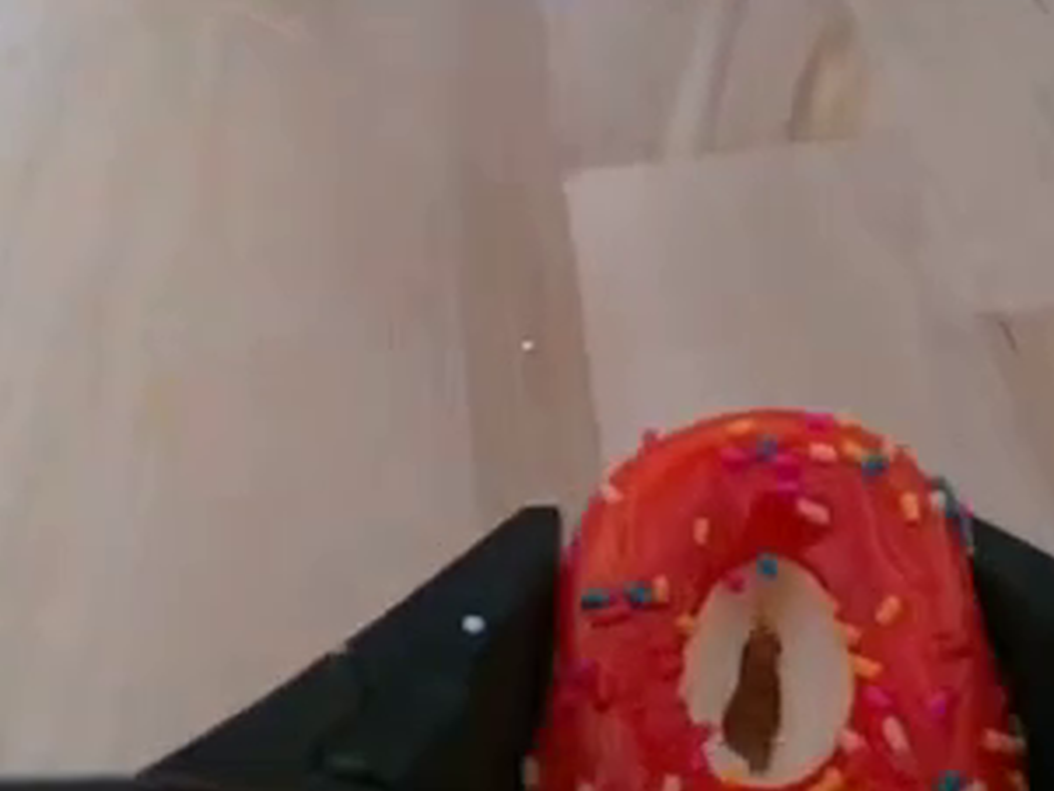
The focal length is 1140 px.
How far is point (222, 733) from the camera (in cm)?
6.4
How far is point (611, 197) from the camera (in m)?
0.15
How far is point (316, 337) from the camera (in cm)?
13.4
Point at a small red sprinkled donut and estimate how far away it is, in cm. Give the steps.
Position in the image: (782, 750)
Edges: (551, 700), (1006, 700)
Span in pixels = 1006 − 551 = 455 px
Actual span ≈ 3.5 cm
Depth = focal length × actual span ÷ span in pixels = 1140 × 3.5 ÷ 455 = 8.8 cm
